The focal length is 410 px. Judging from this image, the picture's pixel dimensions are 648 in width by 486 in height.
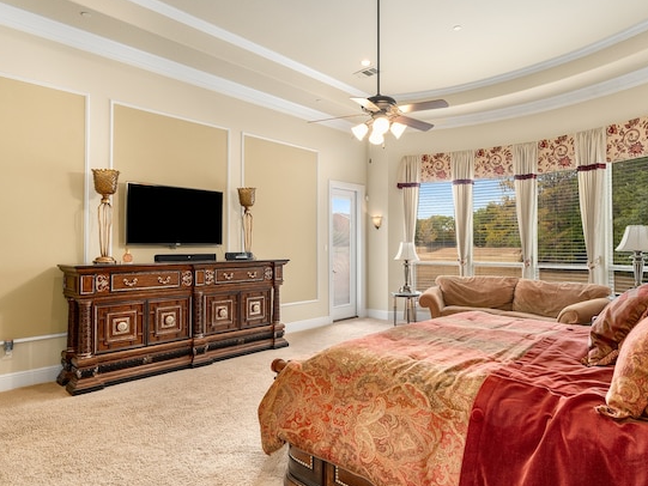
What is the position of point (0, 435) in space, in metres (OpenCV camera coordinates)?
(-2.19, 1.30, 2.80)

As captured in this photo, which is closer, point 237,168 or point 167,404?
point 167,404

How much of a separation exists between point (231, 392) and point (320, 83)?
3942mm

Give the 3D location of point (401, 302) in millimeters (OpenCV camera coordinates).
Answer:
(1330, 1012, 6940)

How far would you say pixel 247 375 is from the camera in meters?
4.09

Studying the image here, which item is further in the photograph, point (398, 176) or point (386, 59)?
point (398, 176)

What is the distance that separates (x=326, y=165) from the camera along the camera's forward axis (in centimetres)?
657

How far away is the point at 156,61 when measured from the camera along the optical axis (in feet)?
14.9

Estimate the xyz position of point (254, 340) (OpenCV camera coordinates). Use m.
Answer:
(-0.84, 1.19, 4.97)

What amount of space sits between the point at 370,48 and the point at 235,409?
3946 millimetres

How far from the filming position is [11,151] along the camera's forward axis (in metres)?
3.70

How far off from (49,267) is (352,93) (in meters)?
4.32

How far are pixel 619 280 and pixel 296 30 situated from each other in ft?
15.9

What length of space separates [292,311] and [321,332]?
0.52 metres

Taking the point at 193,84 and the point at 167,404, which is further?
the point at 193,84

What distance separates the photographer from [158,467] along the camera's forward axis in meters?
2.39

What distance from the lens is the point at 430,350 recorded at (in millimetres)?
2186

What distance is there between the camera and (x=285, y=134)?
5.96 metres

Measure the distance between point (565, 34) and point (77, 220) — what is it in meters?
5.36

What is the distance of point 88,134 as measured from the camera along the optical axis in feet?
13.5

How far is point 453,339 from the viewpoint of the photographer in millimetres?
2468

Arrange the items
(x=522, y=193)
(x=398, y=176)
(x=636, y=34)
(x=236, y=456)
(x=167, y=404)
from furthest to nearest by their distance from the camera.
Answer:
1. (x=398, y=176)
2. (x=522, y=193)
3. (x=636, y=34)
4. (x=167, y=404)
5. (x=236, y=456)

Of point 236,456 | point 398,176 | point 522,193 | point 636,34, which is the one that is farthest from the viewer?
point 398,176
